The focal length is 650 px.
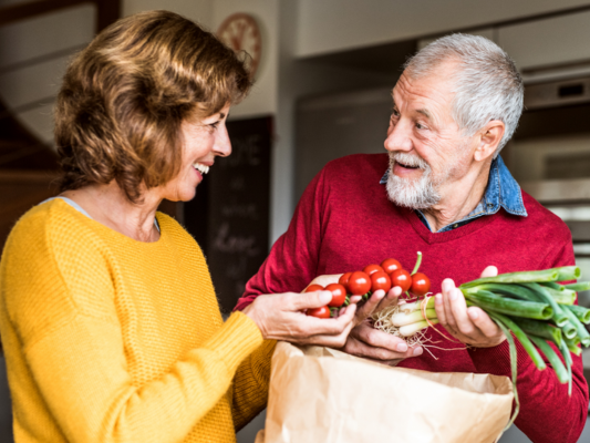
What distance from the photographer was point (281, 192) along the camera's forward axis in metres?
3.77

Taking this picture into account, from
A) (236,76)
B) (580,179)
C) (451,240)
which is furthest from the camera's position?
(580,179)

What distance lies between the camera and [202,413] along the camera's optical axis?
0.98m

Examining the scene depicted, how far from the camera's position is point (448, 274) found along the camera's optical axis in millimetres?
1433

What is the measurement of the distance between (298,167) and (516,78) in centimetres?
228

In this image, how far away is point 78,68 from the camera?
1.11m

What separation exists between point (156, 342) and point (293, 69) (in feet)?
9.62

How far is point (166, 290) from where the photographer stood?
1.16 m

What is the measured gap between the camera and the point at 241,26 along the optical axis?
3791mm

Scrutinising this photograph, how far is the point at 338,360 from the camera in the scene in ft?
3.23

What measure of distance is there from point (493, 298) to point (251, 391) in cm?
54

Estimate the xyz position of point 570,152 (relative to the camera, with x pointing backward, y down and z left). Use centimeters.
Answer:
(-275, -29, -117)

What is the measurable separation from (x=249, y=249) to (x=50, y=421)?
8.81 feet

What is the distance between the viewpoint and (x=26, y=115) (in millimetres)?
5149

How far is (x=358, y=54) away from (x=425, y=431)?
2.99 m

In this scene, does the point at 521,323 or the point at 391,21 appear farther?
the point at 391,21

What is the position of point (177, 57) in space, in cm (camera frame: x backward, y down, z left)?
(-110, -28, 20)

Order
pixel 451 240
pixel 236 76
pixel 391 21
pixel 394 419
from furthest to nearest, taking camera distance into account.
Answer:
pixel 391 21, pixel 451 240, pixel 236 76, pixel 394 419

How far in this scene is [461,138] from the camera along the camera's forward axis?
4.89ft

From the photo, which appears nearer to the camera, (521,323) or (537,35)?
(521,323)

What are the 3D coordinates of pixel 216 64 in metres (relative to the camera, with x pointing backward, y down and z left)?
(-1.16, -0.28, 0.14)

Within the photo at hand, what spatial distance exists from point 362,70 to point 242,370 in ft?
9.94

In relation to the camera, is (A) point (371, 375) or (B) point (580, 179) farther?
(B) point (580, 179)
